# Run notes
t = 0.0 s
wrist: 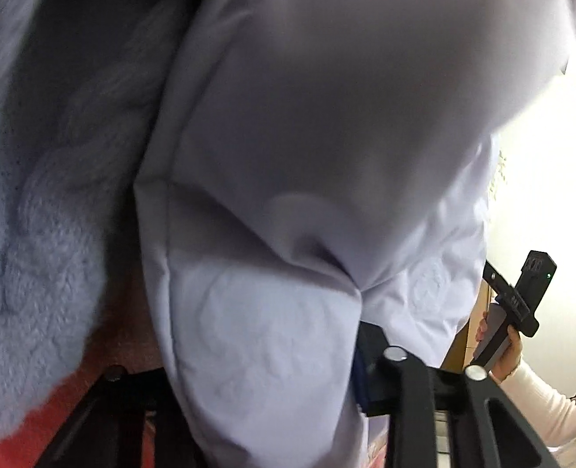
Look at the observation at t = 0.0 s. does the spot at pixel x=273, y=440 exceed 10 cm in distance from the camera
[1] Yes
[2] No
[2] No
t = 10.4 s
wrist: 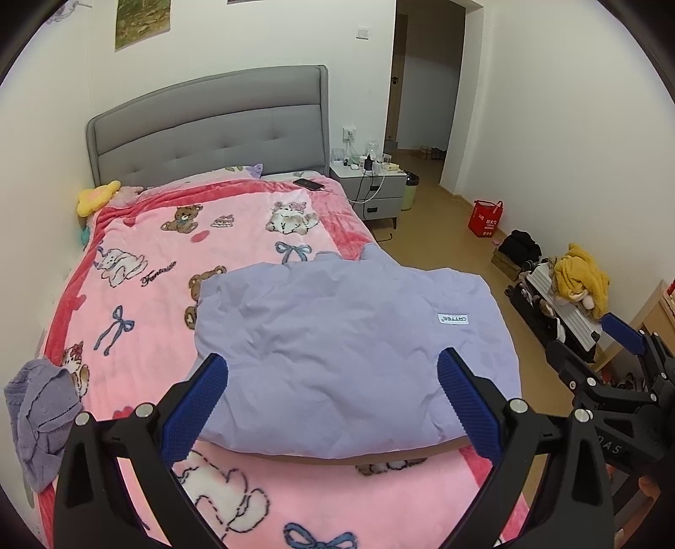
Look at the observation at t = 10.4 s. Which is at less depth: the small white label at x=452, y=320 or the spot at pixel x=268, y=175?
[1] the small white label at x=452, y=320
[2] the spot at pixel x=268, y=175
[1] the small white label at x=452, y=320
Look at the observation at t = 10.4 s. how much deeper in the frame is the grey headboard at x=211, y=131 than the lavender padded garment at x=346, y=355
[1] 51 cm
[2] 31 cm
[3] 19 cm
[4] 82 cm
[4] 82 cm
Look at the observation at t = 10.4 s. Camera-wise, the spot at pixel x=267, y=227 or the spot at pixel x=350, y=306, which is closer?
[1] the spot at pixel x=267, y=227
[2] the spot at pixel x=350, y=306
[2] the spot at pixel x=350, y=306
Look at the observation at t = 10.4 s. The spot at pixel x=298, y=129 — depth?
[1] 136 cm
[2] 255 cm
[1] 136 cm
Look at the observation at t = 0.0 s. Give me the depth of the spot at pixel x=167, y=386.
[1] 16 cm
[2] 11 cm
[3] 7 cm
[3] 7 cm
